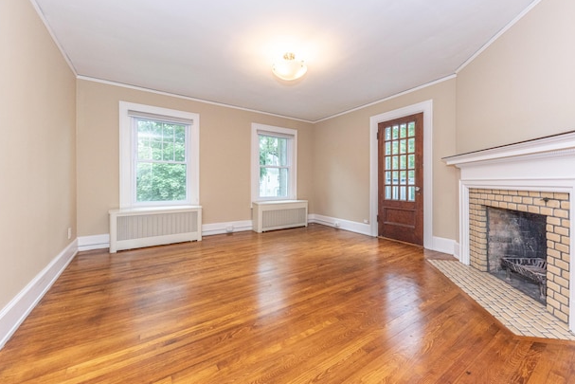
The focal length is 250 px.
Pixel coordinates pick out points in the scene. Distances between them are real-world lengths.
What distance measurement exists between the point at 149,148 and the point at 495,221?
197 inches

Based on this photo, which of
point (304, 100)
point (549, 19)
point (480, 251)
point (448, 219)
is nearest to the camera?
point (549, 19)

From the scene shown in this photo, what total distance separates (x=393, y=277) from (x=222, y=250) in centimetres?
237

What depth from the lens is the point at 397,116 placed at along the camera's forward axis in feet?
13.6

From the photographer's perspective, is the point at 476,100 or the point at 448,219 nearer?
the point at 476,100

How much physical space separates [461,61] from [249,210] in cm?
418

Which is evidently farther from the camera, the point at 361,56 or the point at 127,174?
the point at 127,174

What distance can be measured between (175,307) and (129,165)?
287 centimetres

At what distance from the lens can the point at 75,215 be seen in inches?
139

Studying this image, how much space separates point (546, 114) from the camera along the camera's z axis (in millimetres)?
2022

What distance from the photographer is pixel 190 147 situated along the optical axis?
452cm

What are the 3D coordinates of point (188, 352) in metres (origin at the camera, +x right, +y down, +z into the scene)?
(-0.60, 0.96, 1.51)

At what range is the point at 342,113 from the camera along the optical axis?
5.27m

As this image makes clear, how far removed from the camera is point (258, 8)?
2.16m

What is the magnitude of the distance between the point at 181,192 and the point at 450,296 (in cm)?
421

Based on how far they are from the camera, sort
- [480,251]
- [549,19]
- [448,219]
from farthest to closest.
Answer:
1. [448,219]
2. [480,251]
3. [549,19]

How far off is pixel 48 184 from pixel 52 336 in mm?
1521

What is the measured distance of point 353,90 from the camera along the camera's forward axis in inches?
158

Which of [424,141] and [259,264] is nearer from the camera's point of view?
[259,264]

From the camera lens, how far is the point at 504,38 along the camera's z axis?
2444mm

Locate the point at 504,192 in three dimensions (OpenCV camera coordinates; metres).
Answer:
(2.13, 0.00, 2.38)

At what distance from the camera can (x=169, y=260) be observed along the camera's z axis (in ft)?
10.7

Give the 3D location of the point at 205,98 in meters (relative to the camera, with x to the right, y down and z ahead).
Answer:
(-1.48, -1.69, 4.48)
